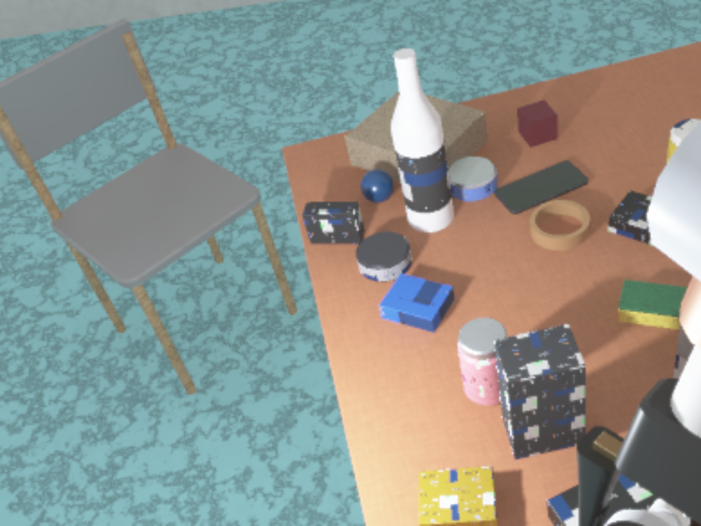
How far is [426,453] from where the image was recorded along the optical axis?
1063 millimetres

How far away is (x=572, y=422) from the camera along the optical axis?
3.248ft

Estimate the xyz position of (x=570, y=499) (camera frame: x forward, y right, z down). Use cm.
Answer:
(93.3, 24.8, 26.8)

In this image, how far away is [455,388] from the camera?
112.8 centimetres

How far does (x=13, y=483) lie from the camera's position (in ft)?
7.608

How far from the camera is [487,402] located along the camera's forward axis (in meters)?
1.086

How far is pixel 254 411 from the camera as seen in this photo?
2.334 meters

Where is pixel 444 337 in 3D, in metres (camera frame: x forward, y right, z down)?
(1.197, 0.134, 0.106)

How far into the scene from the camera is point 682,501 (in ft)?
1.653

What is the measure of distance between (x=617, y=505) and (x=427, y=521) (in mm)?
215

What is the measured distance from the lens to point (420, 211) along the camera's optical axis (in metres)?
1.339

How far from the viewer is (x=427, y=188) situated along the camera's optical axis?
1305mm

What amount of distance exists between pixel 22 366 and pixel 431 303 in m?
1.821

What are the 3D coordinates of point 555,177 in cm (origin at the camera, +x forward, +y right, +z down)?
(139.3, 34.3, -14.3)
